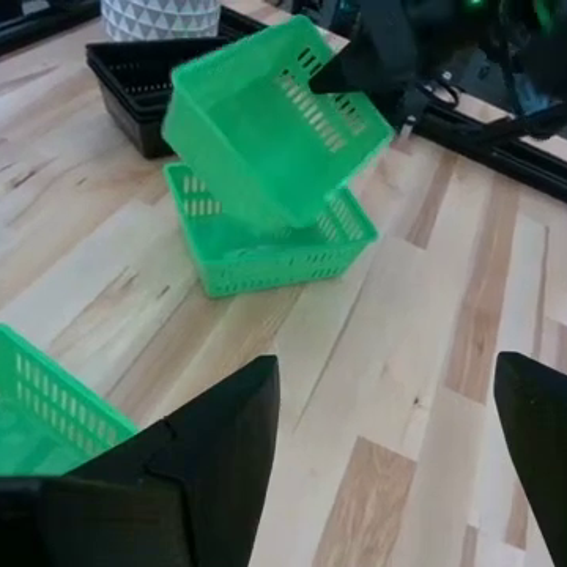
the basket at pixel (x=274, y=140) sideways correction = 65 millimeters to the left.
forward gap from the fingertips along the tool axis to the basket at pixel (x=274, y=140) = 332 millimeters.
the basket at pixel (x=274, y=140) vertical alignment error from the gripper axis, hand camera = 27 millimeters up.
